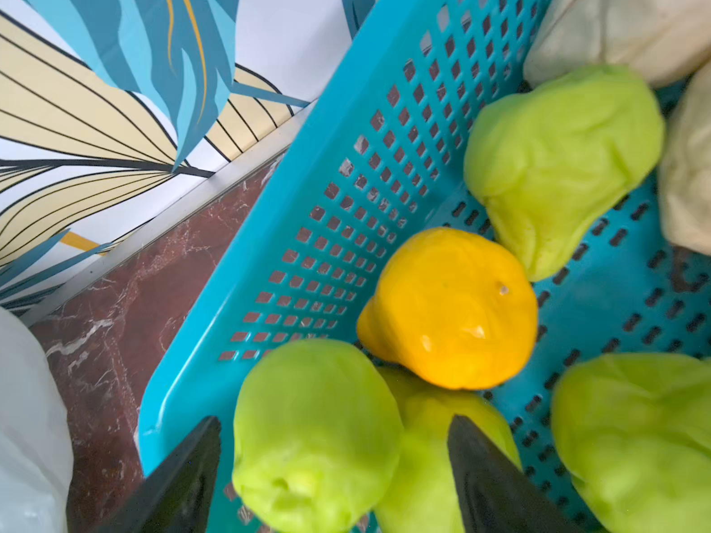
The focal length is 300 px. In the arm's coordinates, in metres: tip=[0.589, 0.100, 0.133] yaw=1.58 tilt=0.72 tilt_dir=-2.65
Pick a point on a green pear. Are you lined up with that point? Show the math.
Green pear: pixel (314, 436)
Going straight down, the gripper lands at: (343, 423)
Gap right in the picture ~ -0.008 m
Gap up in the picture ~ -0.003 m
Picture right, in the arm's axes = (cos(yaw), sin(yaw)) = (cos(1.58), sin(1.58)) = (-0.009, 1.000)
Picture up, in the arm's axes = (-sin(yaw), cos(yaw)) = (-1.000, -0.009)
Move = gap right * picture right + gap up * picture up = -0.008 * (-0.009, 1.000) + (-0.003) * (-1.000, -0.009) = (0.003, -0.008) m
Goal = tip + move = (0.589, 0.100) + (0.003, -0.008) = (0.592, 0.092) m
Length of the move = sqrt(0.003**2 + (-0.008)**2) = 0.009 m
Lined up (within 0.02 m)? 0.009 < 0.02, so yes
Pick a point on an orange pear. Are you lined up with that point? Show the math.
Orange pear: pixel (450, 311)
Going straight down, the gripper lands at: (343, 423)
Gap right in the picture ~ 0.034 m
Gap up in the picture ~ 0.035 m
Picture right, in the arm's axes = (cos(yaw), sin(yaw)) = (cos(1.58), sin(1.58)) = (-0.009, 1.000)
Picture up, in the arm's axes = (-sin(yaw), cos(yaw)) = (-1.000, -0.009)
Move = gap right * picture right + gap up * picture up = 0.034 * (-0.009, 1.000) + 0.035 * (-1.000, -0.009) = (-0.035, 0.034) m
Goal = tip + move = (0.589, 0.100) + (-0.035, 0.034) = (0.554, 0.134) m
Length of the move = sqrt((-0.035)**2 + 0.034**2) = 0.049 m
Lined up (within 0.02 m)? 0.049 >= 0.02, so no
